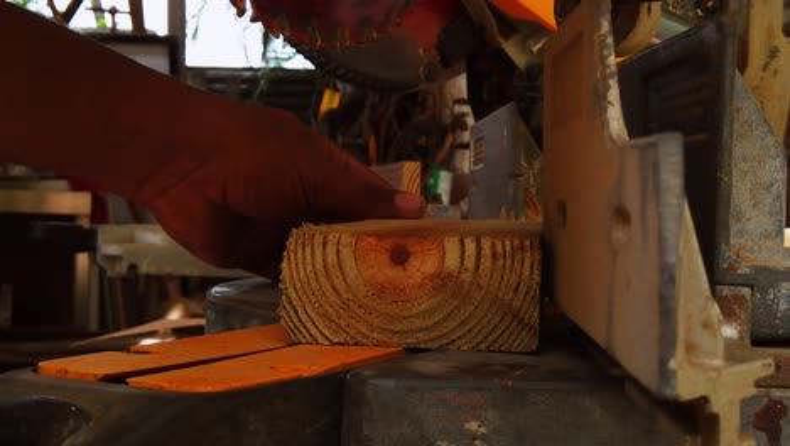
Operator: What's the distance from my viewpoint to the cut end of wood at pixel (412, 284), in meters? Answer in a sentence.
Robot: The cut end of wood at pixel (412, 284) appears at a camera distance of 0.427 meters.
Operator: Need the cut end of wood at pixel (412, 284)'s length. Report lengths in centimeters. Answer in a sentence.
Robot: Taking its longest dimension, the cut end of wood at pixel (412, 284) measures about 9.0 centimeters.
